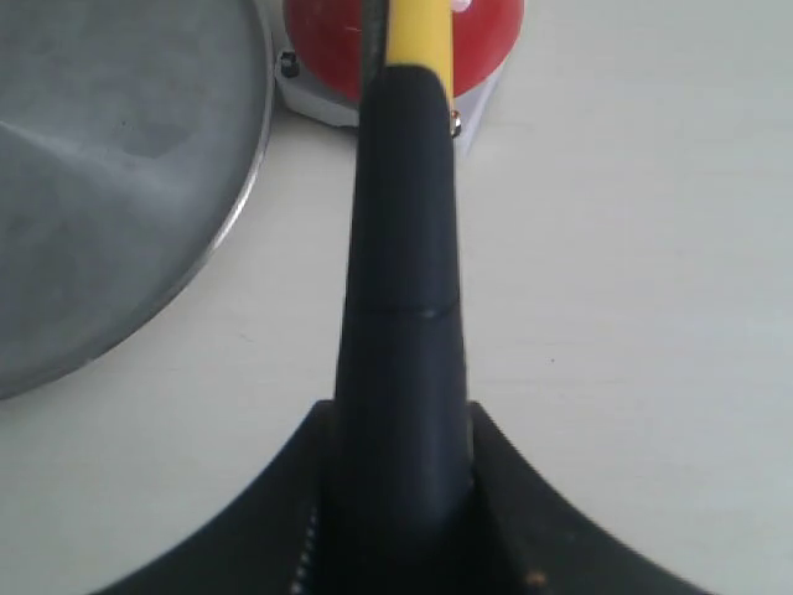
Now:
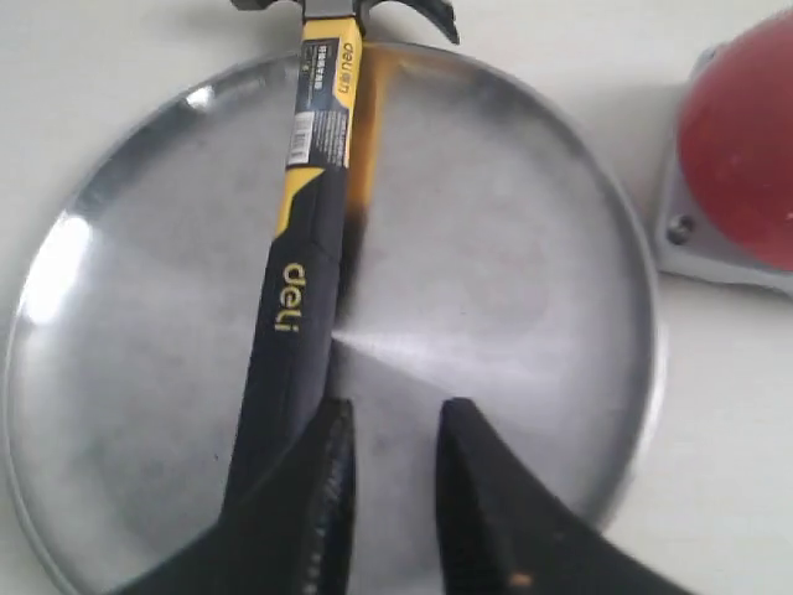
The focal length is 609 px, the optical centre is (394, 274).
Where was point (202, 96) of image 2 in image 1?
out of view
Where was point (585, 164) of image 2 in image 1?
[245, 6]
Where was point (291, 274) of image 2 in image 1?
out of view
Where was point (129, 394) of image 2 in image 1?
out of view
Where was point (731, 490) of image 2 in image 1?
[299, 288]
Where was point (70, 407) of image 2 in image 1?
out of view
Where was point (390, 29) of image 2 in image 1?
out of view
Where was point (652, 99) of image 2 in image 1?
out of view
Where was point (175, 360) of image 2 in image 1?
out of view
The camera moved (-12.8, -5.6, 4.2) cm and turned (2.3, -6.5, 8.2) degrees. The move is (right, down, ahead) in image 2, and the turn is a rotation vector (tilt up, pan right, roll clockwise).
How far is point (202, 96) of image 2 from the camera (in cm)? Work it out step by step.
Same point in image 1: out of view, so can't triangulate
Estimated depth ≈ 30.0 cm
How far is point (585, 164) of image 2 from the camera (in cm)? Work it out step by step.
Same point in image 1: (245, 6)
Lens distortion: small
Corrected for the turn = (245, 6) rotated by (-2.3, 6.5, -8.2) degrees = (285, 59)
Disparity in x = 285 - 585 = -300 px
Pixels from centre = 285 - 394 = -109 px
Depth = (focal length × move right - pixels from centre × move ahead) / disparity = (609 × (-12.8) - (-109) × 4.2) / (-300) = (-7795.2 - (-457.8)) / (-300) = -7337.4 / (-300) = 24.5 cm
